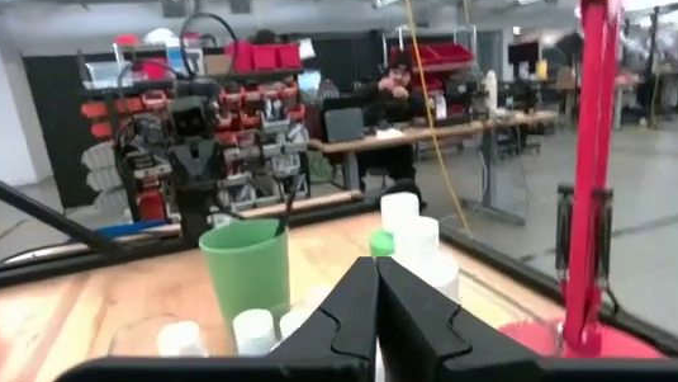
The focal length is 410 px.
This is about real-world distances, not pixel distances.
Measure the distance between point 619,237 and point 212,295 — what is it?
9.339 feet

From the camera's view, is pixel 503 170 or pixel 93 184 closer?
pixel 93 184

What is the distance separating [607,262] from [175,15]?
16.771ft

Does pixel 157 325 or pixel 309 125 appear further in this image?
pixel 309 125

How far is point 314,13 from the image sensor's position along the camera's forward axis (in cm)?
466.1

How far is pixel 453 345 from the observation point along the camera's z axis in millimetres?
60

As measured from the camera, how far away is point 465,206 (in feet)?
10.980

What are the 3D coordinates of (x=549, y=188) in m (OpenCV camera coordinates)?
(1.821, -0.020, 3.586)

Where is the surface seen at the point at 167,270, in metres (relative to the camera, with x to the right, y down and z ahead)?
(-0.266, 0.124, 0.632)

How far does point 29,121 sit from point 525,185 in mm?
4914

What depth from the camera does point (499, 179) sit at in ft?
11.743

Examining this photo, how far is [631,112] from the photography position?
4954 millimetres

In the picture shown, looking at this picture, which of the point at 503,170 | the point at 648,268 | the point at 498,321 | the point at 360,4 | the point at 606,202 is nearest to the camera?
the point at 606,202

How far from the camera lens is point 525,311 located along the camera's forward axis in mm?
442

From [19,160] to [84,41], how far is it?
1.404m

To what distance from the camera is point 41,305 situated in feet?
1.826

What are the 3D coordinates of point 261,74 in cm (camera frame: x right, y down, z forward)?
(-40.4, -60.7, 216.4)

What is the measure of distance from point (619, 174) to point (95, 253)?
4.324m

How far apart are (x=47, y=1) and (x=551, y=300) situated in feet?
17.551

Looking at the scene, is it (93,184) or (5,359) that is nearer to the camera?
(5,359)

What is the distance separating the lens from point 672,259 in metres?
2.299

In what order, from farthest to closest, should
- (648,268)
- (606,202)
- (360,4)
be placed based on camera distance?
(360,4) → (648,268) → (606,202)

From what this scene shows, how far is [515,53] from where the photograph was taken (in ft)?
14.330
